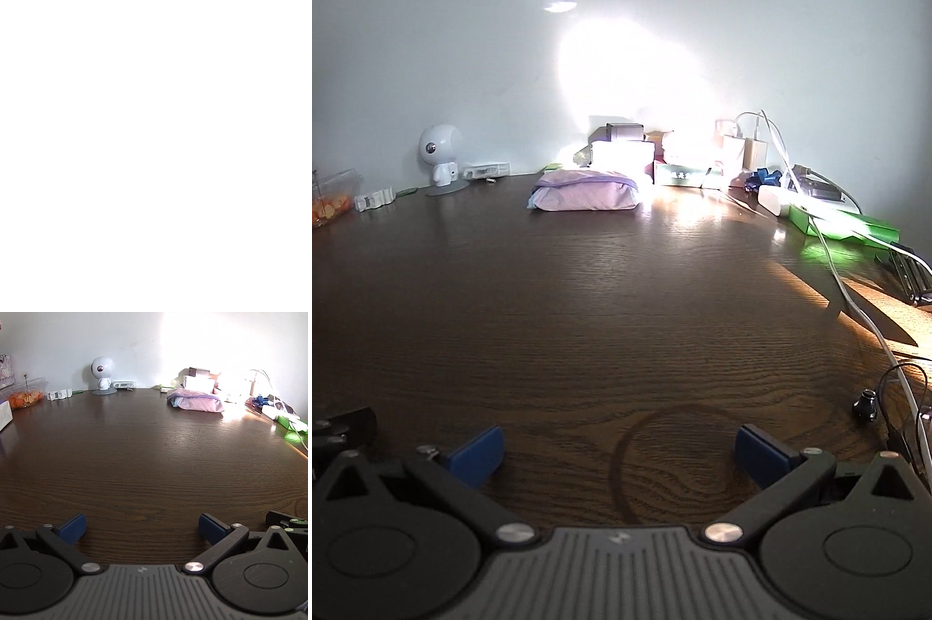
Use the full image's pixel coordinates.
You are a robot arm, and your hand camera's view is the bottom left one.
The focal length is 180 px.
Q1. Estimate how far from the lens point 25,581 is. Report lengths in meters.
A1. approx. 0.039 m

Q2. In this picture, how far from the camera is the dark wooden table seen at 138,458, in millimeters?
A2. approx. 240 mm

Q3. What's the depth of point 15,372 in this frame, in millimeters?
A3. approx. 546 mm

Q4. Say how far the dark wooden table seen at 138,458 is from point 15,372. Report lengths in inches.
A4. approx. 31.9 in

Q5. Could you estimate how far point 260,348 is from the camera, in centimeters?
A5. approx. 49.4 cm

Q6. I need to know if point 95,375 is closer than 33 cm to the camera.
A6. no

